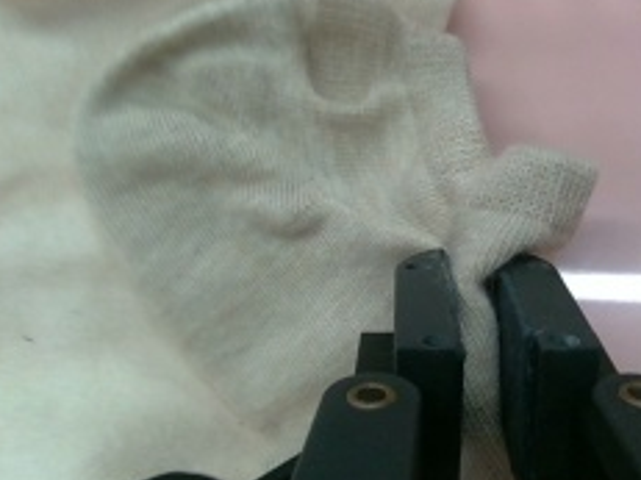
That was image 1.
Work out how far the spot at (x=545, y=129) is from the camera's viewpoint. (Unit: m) The camera is 0.126 m from the spot at (x=545, y=129).
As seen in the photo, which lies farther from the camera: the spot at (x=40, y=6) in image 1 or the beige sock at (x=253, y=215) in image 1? The spot at (x=40, y=6) in image 1 lies farther out.
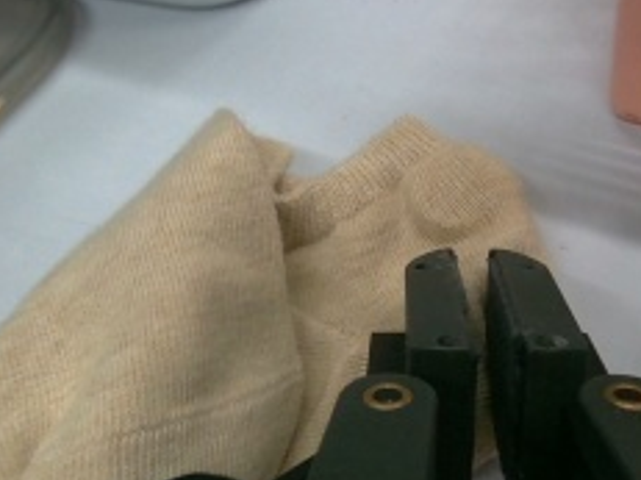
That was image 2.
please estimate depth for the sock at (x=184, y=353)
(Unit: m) Somewhere near 0.092 m.
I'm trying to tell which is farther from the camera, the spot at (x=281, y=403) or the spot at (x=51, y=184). That's the spot at (x=51, y=184).
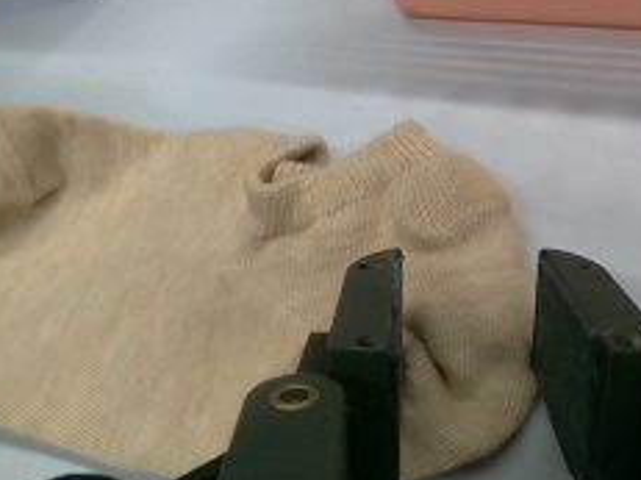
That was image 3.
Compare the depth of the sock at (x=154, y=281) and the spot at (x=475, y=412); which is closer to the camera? Going with the spot at (x=475, y=412).
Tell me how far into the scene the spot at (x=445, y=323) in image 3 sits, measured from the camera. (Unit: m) 0.095 m or so.
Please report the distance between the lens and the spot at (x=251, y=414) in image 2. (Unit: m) I'd estimate 0.093 m.
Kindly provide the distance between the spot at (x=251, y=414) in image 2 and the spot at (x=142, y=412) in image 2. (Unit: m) Around 0.015 m, point to point.
